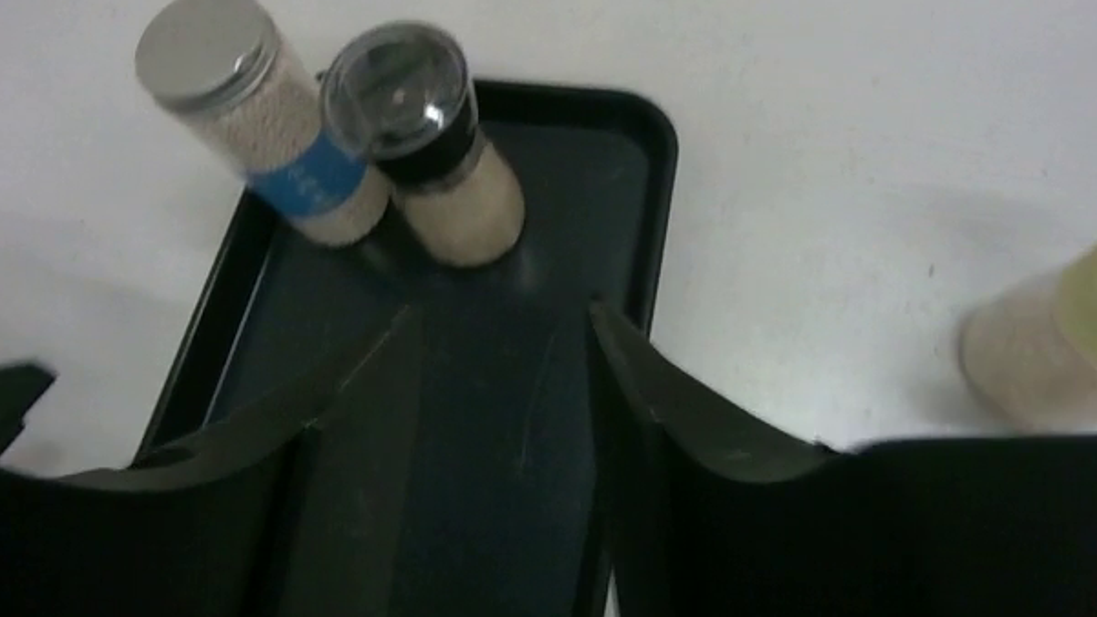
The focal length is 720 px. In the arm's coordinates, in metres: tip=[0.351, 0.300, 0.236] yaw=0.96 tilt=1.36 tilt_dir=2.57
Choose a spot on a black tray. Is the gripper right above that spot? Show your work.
Black tray: at (504, 564)
Where the gripper would land: (608, 474)
Gap right in the image ≈ -0.050 m
Gap up in the image ≈ -0.037 m
Image right, in the arm's axes = (cos(yaw), sin(yaw)) = (cos(0.96), sin(0.96)) = (0.574, 0.819)
Image up, in the arm's axes = (-sin(yaw), cos(yaw)) = (-0.819, 0.574)
Move = gap right · image right + gap up · image up = -0.050 · (0.574, 0.819) + (-0.037) · (-0.819, 0.574) = (0.002, -0.062) m
Target = tip + move = (0.351, 0.300) + (0.002, -0.062) = (0.353, 0.238) m
Distance to move = √(0.002² + (-0.062)²) = 0.062 m
Lined up (within 0.02 m)? 0.062 ≥ 0.02, so no
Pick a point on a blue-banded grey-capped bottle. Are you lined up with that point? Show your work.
Blue-banded grey-capped bottle: at (219, 68)
Where the gripper would land: (608, 474)
Gap right in the image ≈ -0.128 m
Gap up in the image ≈ 0.136 m
Image right, in the arm's axes = (cos(yaw), sin(yaw)) = (cos(0.96), sin(0.96)) = (0.574, 0.819)
Image up, in the arm's axes = (-sin(yaw), cos(yaw)) = (-0.819, 0.574)
Move = gap right · image right + gap up · image up = -0.128 · (0.574, 0.819) + 0.136 · (-0.819, 0.574) = (-0.185, -0.027) m
Target = tip + move = (0.351, 0.300) + (-0.185, -0.027) = (0.166, 0.273) m
Distance to move = √((-0.185)² + (-0.027)²) = 0.187 m
Lined up (within 0.02 m)? 0.187 ≥ 0.02, so no
